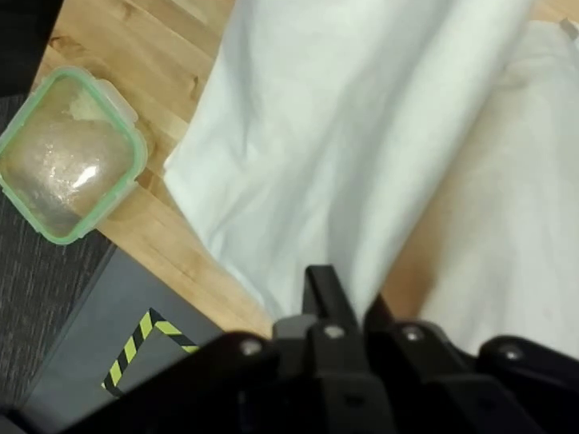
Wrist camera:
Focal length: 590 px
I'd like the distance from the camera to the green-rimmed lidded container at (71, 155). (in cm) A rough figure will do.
Along the camera's viewing axis, the green-rimmed lidded container at (71, 155) is 71 cm out.
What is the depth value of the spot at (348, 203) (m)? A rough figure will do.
From the viewpoint of this photo, the spot at (348, 203) is 0.16 m away.
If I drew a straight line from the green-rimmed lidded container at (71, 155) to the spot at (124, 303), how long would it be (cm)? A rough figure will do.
Between the green-rimmed lidded container at (71, 155) and the spot at (124, 303), the distance is 148 cm.
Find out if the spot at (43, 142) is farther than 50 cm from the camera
Yes.
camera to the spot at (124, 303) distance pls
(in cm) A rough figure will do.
The spot at (124, 303) is at a depth of 209 cm.
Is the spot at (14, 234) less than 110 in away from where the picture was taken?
Yes.
